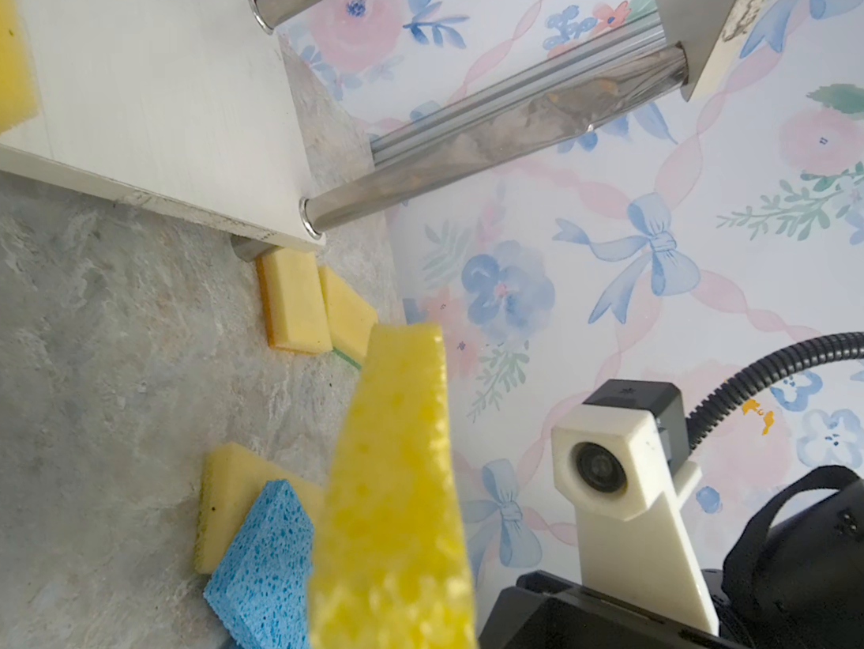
In the camera's view, shifting the gripper which way, right or left, would narrow the sideways gap to the blue sponge seen at column 257, row 590?
Answer:
left
Would a sideways shift to the camera's right take the gripper toward or away from the blue sponge seen at column 257, row 590?
Answer:
away from
